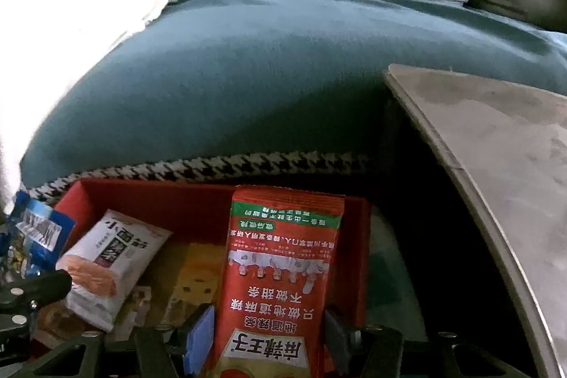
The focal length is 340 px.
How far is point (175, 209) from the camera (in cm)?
29.2
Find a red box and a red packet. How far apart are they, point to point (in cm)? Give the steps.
Red box: at (146, 196), depth ≈ 28.7 cm
Red packet: at (279, 313), depth ≈ 13.3 cm
Difference across the image ≈ 13.4 cm
Depth difference = 28.7 − 13.3 = 15.4 cm
Straight-line distance = √(difference across the image² + depth difference²) = √(13.4² + 15.4²) = 20.4 cm
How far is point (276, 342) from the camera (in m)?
0.128
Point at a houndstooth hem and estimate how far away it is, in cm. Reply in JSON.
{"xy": [200, 167], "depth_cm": 28.8}
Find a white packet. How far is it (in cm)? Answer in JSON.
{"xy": [112, 266], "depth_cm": 24.1}
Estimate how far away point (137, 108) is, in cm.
26.3
